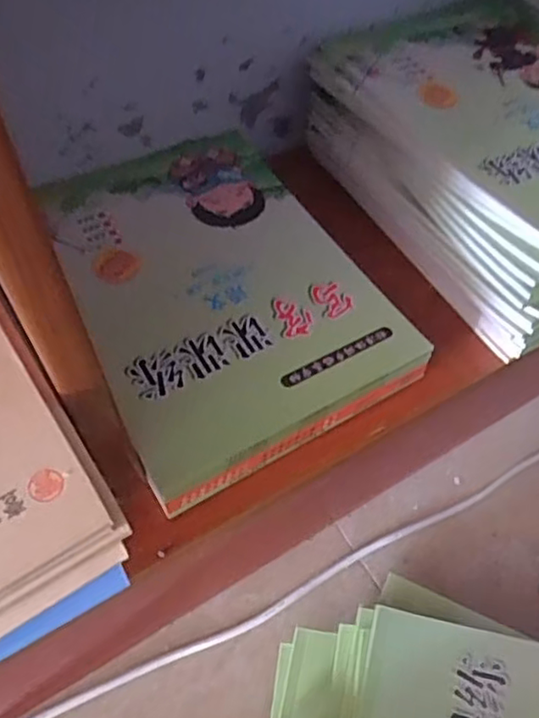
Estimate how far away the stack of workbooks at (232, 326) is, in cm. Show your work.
Edge pixels: (138, 156), (301, 445)
True span ≈ 22.2 cm
Span in the image = √((301 − 138)² + (445 − 156)²) = 332 px
Focal length ≈ 620 px
Distance from the camera = focal length × true span / span in the image = 620 × 22.2 / 332 = 41.5 cm
